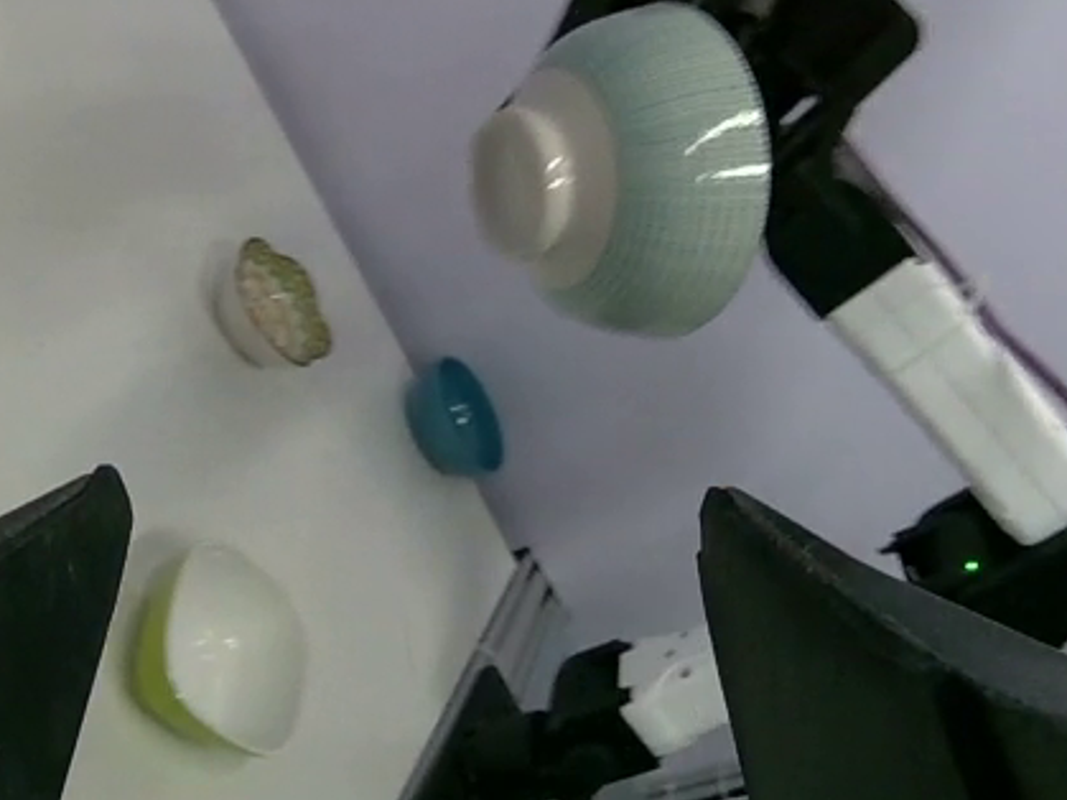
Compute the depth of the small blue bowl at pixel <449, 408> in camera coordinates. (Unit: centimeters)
92.9 cm
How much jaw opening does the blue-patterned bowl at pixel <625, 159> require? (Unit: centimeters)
9.1 cm
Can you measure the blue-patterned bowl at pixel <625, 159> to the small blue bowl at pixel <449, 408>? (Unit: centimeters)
64.0 cm
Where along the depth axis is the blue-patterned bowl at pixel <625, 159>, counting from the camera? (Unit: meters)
0.298 m
